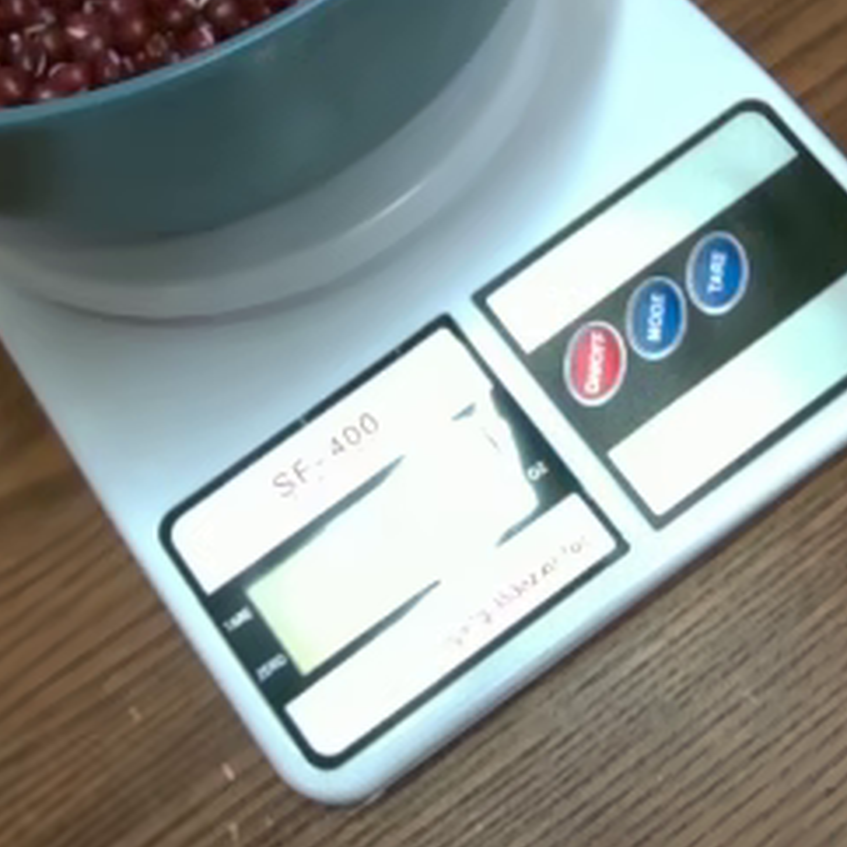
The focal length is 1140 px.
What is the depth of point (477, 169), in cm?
21.5
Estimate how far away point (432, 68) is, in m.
0.183
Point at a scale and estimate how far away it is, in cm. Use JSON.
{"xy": [432, 400], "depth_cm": 21.1}
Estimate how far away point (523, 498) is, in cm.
20.5
